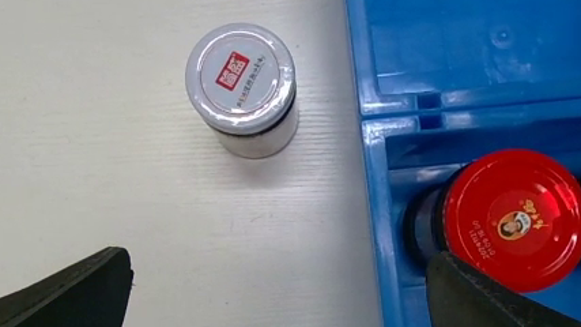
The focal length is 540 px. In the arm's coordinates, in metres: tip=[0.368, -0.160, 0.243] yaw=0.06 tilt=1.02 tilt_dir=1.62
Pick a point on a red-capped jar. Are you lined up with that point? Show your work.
Red-capped jar: pixel (512, 214)
Spot straight below the gripper: (284, 269)
Offset right in the picture ≈ 0.105 m
Offset up in the picture ≈ 0.024 m
Picture right, in the arm's axes = (cos(yaw), sin(yaw)) = (cos(0.06), sin(0.06)) = (0.998, 0.060)
Picture up, in the arm's axes = (-sin(yaw), cos(yaw)) = (-0.060, 0.998)
Move = offset right × picture right + offset up × picture up = 0.105 × (0.998, 0.060) + 0.024 × (-0.060, 0.998) = (0.103, 0.030) m
Goal = tip + move = (0.368, -0.160) + (0.103, 0.030) = (0.471, -0.130) m
Length of the move = √(0.103² + 0.030²) = 0.107 m
Lined up (within 0.02 m)? 0.107 ≥ 0.02, so no
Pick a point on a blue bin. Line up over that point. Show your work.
Blue bin: pixel (527, 12)
Spot straight below the gripper: (284, 269)
Offset right in the picture ≈ 0.177 m
Offset up in the picture ≈ 0.187 m
Picture right, in the arm's axes = (cos(yaw), sin(yaw)) = (cos(0.06), sin(0.06)) = (0.998, 0.060)
Picture up, in the arm's axes = (-sin(yaw), cos(yaw)) = (-0.060, 0.998)
Move = offset right × picture right + offset up × picture up = 0.177 × (0.998, 0.060) + 0.187 × (-0.060, 0.998) = (0.165, 0.197) m
Goal = tip + move = (0.368, -0.160) + (0.165, 0.197) = (0.533, 0.037) m
Length of the move = √(0.165² + 0.197²) = 0.257 m
Lined up already (within 0.02 m)? 0.257 ≥ 0.02, so no
